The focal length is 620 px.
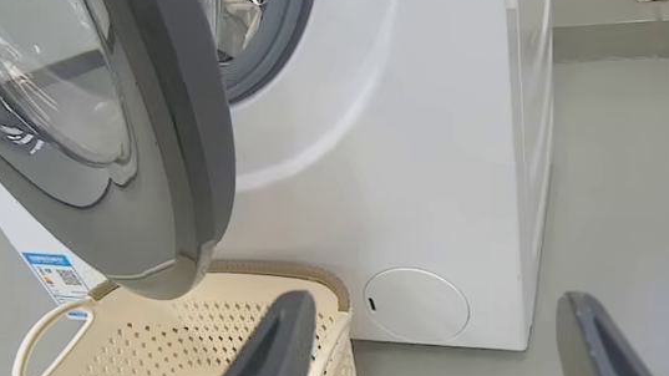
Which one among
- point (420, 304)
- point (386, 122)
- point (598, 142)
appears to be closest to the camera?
point (386, 122)

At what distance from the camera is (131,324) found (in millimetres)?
640

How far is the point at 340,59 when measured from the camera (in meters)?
0.47

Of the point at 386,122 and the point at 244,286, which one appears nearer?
the point at 386,122

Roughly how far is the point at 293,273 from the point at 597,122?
0.60 meters

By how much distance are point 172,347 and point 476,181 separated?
385 millimetres

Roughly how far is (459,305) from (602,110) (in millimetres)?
566

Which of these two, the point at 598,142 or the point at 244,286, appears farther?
the point at 598,142

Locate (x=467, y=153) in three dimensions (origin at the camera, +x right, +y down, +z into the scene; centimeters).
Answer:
(10.3, -2.6, 45.8)

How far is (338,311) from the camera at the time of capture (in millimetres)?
525

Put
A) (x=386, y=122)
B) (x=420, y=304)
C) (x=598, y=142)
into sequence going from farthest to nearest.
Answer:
(x=598, y=142) > (x=420, y=304) > (x=386, y=122)

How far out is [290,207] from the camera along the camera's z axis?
550 millimetres

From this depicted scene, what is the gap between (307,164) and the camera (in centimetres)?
51.6

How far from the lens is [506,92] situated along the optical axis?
418 millimetres

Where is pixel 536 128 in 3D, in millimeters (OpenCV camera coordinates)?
(196, -57, 571)

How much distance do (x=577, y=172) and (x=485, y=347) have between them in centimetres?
35.7

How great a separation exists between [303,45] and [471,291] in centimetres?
25.9

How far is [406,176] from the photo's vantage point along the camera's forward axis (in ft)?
1.60

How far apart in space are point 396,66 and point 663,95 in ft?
2.35

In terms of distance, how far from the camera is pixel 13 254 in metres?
0.97

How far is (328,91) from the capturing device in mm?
487

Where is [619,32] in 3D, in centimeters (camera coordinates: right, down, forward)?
(48.9, -26.6, 99.6)
